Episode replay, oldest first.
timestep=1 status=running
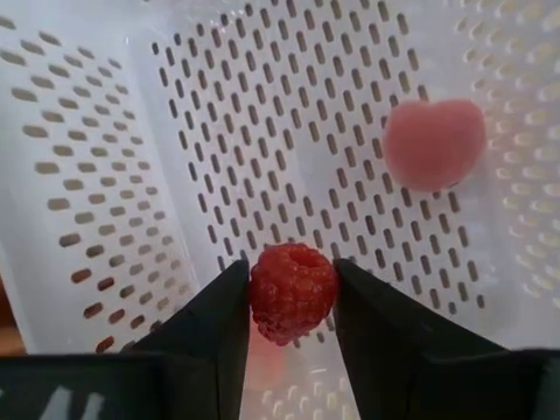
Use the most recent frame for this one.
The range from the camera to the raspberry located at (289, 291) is 9.2 centimeters.
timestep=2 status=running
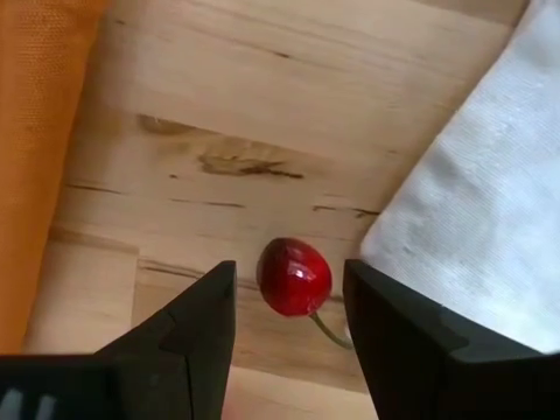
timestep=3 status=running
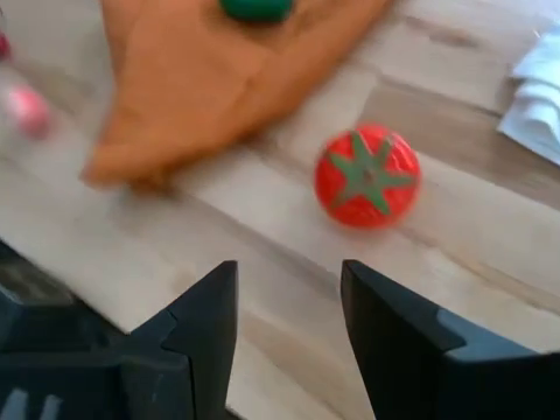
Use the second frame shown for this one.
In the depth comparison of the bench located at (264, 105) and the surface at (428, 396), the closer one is the surface at (428, 396).
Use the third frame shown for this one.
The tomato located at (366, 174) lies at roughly 18.5 centimeters from the camera.
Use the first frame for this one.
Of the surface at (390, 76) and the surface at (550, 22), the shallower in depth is the surface at (550, 22).
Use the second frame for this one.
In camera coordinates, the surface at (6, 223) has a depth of 10.3 centimeters.
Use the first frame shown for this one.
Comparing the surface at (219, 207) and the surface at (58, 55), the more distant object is the surface at (219, 207).
